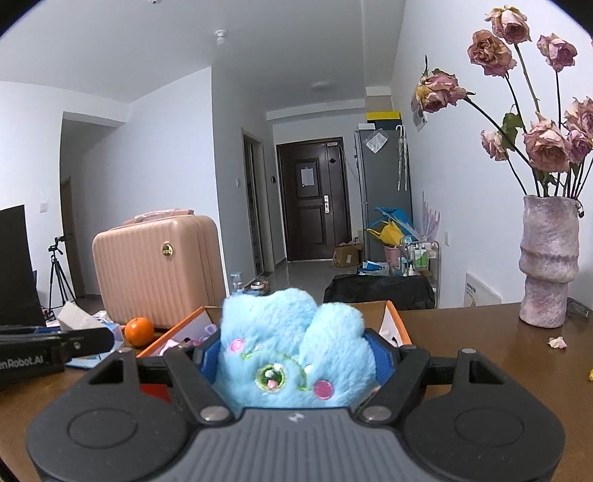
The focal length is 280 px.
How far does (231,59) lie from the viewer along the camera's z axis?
90.32 inches

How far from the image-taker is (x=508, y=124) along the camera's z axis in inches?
10.62

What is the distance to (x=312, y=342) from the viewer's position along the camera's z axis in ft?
0.365

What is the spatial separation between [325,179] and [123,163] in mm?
3194

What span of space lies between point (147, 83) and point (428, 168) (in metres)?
3.131

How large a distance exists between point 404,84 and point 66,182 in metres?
4.859

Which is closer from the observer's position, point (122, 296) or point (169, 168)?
point (122, 296)

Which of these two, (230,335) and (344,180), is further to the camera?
(344,180)

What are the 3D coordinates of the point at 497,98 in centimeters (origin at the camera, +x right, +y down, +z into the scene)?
(73.9, -62.6, 66.5)

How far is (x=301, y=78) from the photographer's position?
296.9 cm

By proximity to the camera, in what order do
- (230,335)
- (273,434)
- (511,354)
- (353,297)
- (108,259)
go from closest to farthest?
(273,434) → (230,335) → (511,354) → (108,259) → (353,297)

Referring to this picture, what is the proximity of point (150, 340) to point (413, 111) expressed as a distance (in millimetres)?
2433

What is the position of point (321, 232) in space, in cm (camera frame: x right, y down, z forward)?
(42.5, -61.1, 477.1)

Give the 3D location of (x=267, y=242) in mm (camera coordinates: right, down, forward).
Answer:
(-438, -368, 4025)

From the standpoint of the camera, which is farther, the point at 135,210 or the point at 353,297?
the point at 135,210

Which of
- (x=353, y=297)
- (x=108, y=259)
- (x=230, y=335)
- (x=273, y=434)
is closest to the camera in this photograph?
(x=273, y=434)

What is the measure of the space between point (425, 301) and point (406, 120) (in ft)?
6.976

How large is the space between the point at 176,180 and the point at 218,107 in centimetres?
94.0

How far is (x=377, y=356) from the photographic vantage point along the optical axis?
107 mm

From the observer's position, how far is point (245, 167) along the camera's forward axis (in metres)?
3.498

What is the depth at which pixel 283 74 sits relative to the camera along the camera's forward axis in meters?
2.837

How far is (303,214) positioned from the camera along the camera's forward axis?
475.9cm

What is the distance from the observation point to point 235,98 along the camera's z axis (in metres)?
2.975
